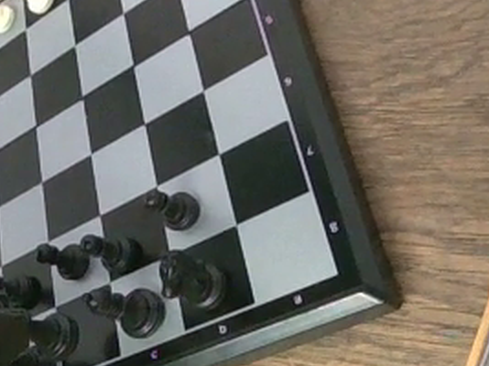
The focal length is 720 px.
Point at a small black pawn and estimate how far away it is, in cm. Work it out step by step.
Position in the image: (176, 207)
Edge pixels: (148, 209), (199, 212)
Apparent size = sqrt((199 - 148)**2 + (212 - 209)**2) = 51 px
True size ~ 2.1 cm
Depth = focal length * true size / apparent size = 720 * 2.1 / 51 = 29.6 cm
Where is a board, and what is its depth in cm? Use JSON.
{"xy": [169, 75], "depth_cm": 31.7}
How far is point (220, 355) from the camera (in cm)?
26.0
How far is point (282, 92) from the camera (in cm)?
27.8
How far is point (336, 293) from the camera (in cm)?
24.0
